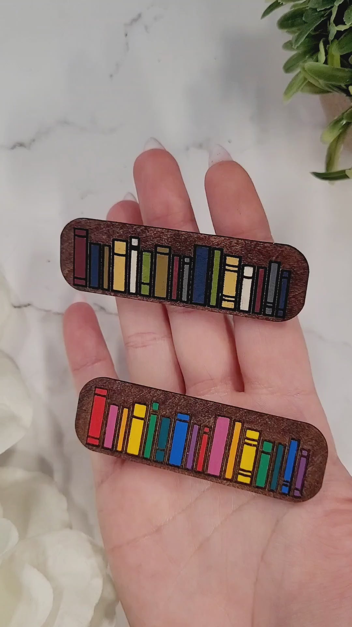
viewer distance to the wooden hair clip at (201, 438) (mm) = 279
est. length of the wooden hair clip at (201, 438) (mm) = 78
